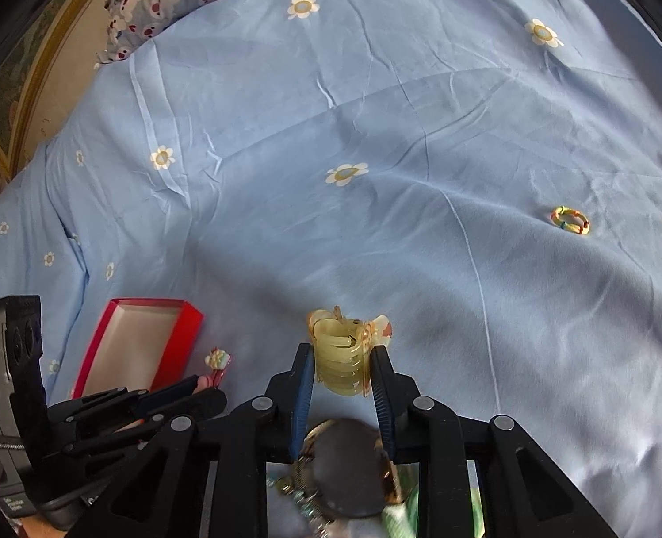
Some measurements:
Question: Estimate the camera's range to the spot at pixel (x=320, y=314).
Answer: 125 mm

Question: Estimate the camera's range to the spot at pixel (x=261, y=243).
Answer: 250 mm

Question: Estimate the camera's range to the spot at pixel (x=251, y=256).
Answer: 246 mm

